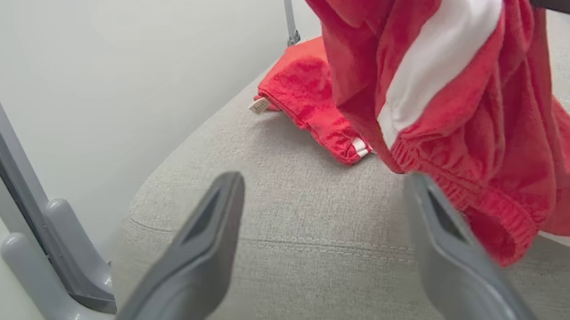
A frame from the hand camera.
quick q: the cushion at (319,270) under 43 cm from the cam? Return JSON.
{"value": true}
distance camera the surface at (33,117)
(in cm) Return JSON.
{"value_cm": 64.4}
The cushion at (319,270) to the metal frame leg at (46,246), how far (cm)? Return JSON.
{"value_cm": 52.5}
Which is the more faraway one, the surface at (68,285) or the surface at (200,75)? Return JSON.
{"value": "surface at (200,75)"}
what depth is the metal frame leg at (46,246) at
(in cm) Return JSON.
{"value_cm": 67.7}
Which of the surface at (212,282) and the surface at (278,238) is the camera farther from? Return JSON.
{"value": "surface at (278,238)"}
